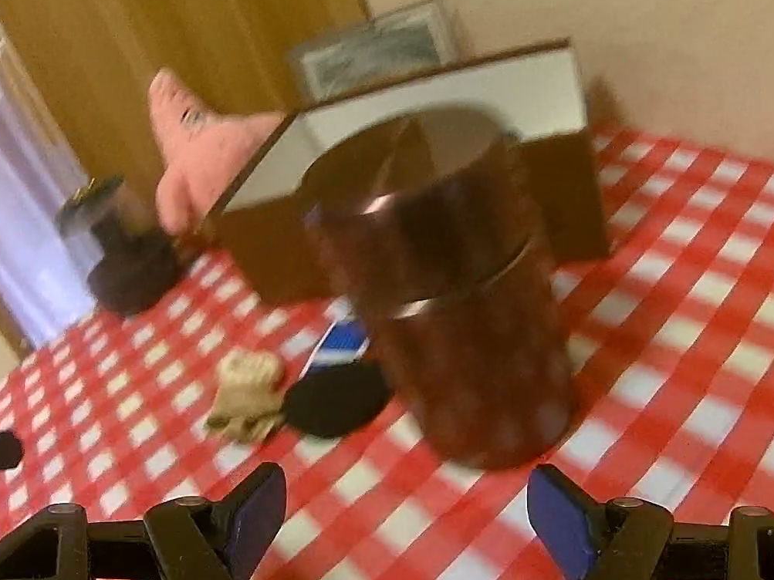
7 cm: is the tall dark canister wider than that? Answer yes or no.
Yes
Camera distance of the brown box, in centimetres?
Roughly 58.4 cm
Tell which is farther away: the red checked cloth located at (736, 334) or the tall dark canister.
The red checked cloth
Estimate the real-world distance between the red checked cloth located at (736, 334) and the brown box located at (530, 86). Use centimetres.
Roughly 37.1 cm
